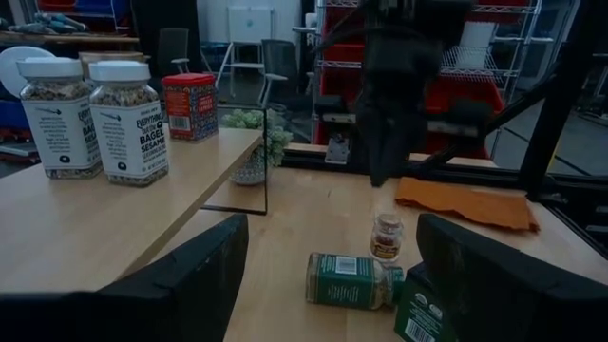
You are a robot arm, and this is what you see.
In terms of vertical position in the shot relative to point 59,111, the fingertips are further down.
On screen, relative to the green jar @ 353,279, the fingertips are higher.
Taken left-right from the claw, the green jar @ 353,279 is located 41 mm right.
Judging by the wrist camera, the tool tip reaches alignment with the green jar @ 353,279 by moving down.
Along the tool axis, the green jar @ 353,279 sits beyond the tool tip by 178 mm.
